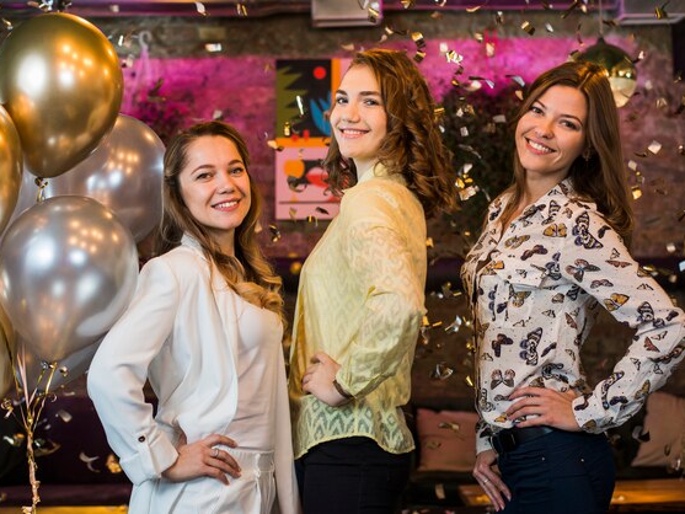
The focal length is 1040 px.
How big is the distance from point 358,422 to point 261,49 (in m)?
4.65

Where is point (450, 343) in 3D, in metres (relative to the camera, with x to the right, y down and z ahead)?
(0.67, 0.54, 6.50)

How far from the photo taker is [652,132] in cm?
647

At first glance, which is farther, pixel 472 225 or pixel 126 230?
pixel 472 225

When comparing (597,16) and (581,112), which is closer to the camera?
(581,112)

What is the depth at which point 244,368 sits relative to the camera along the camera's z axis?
2165 mm

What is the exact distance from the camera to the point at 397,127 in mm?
2270

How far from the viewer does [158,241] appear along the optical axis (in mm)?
2331

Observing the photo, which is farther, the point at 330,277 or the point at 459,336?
the point at 459,336

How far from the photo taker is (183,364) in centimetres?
213

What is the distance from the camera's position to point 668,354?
7.19 ft

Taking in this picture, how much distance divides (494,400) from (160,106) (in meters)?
4.45

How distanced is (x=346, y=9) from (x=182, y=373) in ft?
14.6

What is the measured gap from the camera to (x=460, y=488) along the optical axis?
519 cm

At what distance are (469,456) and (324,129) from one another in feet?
6.97

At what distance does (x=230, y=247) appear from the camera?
91.9 inches

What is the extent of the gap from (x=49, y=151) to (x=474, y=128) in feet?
13.7

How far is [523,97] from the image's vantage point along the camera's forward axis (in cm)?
275

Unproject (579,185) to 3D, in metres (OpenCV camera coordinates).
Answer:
(0.54, -0.16, 2.38)

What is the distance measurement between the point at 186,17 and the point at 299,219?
1456 millimetres

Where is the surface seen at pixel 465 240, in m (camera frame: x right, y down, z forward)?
(0.53, -0.07, 4.50)
